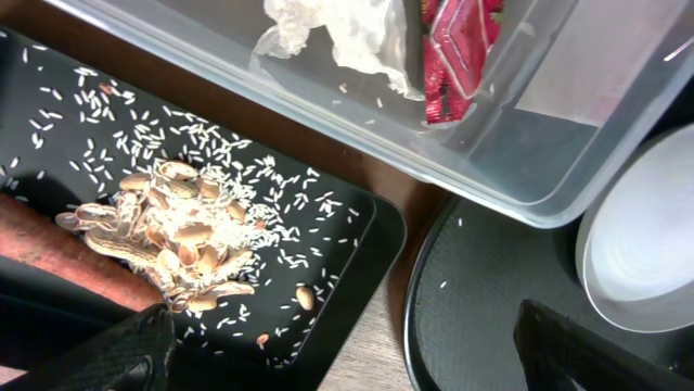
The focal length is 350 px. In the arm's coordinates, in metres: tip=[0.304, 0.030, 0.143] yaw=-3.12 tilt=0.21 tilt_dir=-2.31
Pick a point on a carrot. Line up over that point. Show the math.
Carrot: at (60, 255)
Where the gripper would land: (314, 179)
Offset right in the image ≈ -0.155 m
Offset up in the image ≈ -0.038 m
Image right, in the arm's axes = (cos(yaw), sin(yaw)) = (cos(-3.12), sin(-3.12)) = (-1.000, -0.022)
Image up, in the arm's axes = (-sin(yaw), cos(yaw)) = (0.022, -1.000)
Move = offset right × image right + offset up × image up = -0.155 × (-1.000, -0.022) + (-0.038) × (0.022, -1.000) = (0.154, 0.041) m
Goal = tip + move = (0.304, 0.030) + (0.154, 0.041) = (0.458, 0.071) m
Length of the move = √(0.154² + 0.041²) = 0.159 m
Lined up before the move (within 0.02 m)? 0.159 ≥ 0.02, so no
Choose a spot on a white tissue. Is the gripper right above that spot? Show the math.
White tissue: at (337, 32)
Where the gripper would land: (314, 179)
Offset right in the image ≈ 0.013 m
Offset up in the image ≈ 0.088 m
Image right, in the arm's axes = (cos(yaw), sin(yaw)) = (cos(-3.12), sin(-3.12)) = (-1.000, -0.022)
Image up, in the arm's axes = (-sin(yaw), cos(yaw)) = (0.022, -1.000)
Move = offset right × image right + offset up × image up = 0.013 × (-1.000, -0.022) + 0.088 × (0.022, -1.000) = (-0.011, -0.088) m
Goal = tip + move = (0.304, 0.030) + (-0.011, -0.088) = (0.293, -0.058) m
Length of the move = √((-0.011)² + (-0.088)²) = 0.089 m
Lined up (within 0.02 m)? 0.089 ≥ 0.02, so no
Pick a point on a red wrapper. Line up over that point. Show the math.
Red wrapper: at (461, 49)
Where the gripper would land: (314, 179)
Offset right in the image ≈ 0.085 m
Offset up in the image ≈ 0.081 m
Image right, in the arm's axes = (cos(yaw), sin(yaw)) = (cos(-3.12), sin(-3.12)) = (-1.000, -0.022)
Image up, in the arm's axes = (-sin(yaw), cos(yaw)) = (0.022, -1.000)
Move = offset right × image right + offset up × image up = 0.085 × (-1.000, -0.022) + 0.081 × (0.022, -1.000) = (-0.083, -0.083) m
Goal = tip + move = (0.304, 0.030) + (-0.083, -0.083) = (0.221, -0.053) m
Length of the move = √((-0.083)² + (-0.083)²) = 0.117 m
Lined up before the move (within 0.02 m)? 0.117 ≥ 0.02, so no
